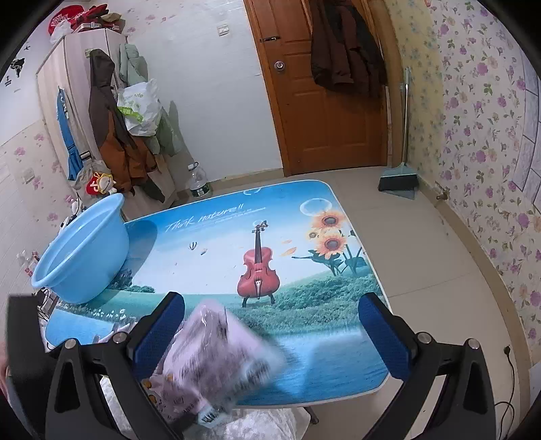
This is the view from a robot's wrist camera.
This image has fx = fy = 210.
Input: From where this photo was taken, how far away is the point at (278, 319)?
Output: 17.8 cm, roughly.
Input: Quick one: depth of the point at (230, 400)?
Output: 12.0 cm, roughly.
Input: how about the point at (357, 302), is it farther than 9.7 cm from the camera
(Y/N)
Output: Y.
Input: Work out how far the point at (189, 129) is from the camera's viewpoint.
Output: Close to 141.1 cm.
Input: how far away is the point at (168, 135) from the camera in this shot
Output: About 121.4 cm.
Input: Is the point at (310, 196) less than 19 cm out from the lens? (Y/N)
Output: N.
